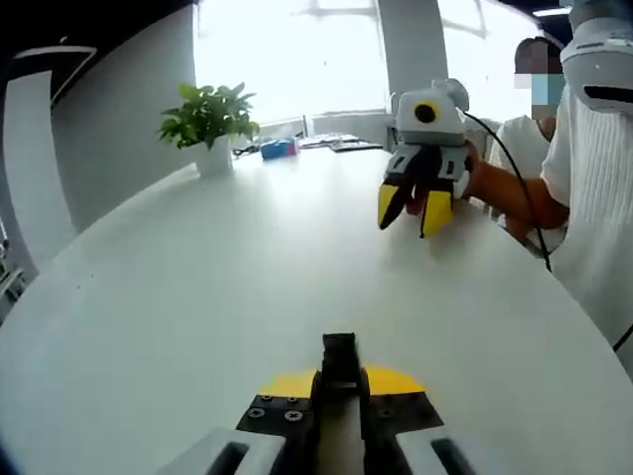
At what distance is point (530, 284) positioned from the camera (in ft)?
0.49

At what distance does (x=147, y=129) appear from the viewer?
1805mm

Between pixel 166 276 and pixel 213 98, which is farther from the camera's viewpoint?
pixel 213 98

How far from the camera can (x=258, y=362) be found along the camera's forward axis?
13.8 centimetres

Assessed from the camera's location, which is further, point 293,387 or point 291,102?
point 291,102

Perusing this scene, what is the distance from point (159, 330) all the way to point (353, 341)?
165mm

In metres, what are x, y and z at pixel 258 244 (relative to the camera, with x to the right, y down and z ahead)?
(-0.066, 0.008, 0.277)

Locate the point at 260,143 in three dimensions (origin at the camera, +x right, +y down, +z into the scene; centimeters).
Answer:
(-32.4, -53.6, 129.9)

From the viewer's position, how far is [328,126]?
201.7 cm

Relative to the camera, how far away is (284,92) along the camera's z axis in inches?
76.24

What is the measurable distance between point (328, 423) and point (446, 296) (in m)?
0.12

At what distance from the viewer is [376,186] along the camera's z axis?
41.3cm

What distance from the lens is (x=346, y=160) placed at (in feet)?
2.10

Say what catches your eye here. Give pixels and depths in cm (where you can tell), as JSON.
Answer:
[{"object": "white table", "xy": [183, 279], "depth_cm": 23.5}, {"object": "potted green plant", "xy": [209, 123], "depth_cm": 68.2}, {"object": "white shirt", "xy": [622, 198]}]

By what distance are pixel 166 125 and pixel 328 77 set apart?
5.548 feet

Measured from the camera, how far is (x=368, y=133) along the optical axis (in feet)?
6.70

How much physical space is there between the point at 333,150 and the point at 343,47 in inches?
68.12

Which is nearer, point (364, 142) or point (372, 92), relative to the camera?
point (364, 142)
